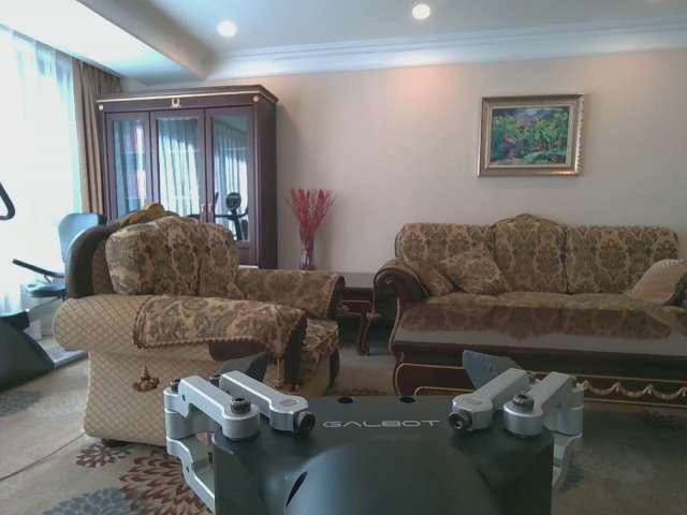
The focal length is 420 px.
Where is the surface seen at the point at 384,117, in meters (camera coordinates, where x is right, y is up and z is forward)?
(0.340, 1.302, 3.743)

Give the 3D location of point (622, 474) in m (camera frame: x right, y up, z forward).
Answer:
(1.097, -0.838, 1.676)

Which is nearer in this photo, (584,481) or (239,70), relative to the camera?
(584,481)

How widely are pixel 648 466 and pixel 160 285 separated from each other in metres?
2.164

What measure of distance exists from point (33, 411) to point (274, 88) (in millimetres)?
3103

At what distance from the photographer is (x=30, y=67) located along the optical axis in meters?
3.376

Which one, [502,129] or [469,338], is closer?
[469,338]

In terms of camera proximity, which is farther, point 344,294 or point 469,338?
point 344,294

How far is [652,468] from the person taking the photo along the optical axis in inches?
67.96

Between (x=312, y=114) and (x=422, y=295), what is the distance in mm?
2010

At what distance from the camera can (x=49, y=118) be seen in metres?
3.531

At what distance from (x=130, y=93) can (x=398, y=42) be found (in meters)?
2.391

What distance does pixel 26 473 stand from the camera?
65.06 inches

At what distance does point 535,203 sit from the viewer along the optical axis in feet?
11.753

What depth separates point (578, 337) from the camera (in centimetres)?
176.6

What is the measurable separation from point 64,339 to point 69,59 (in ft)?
10.506

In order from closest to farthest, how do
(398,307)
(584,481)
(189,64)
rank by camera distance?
(584,481) → (398,307) → (189,64)

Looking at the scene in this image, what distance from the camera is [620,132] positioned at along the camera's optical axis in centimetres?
340.7

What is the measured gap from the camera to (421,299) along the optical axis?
2.956m

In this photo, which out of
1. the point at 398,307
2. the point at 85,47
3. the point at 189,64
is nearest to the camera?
the point at 398,307

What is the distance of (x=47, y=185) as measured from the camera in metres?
3.519

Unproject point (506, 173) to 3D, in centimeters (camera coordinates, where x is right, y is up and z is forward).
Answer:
(135.8, 77.6, 359.3)

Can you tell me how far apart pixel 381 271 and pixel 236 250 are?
985 millimetres
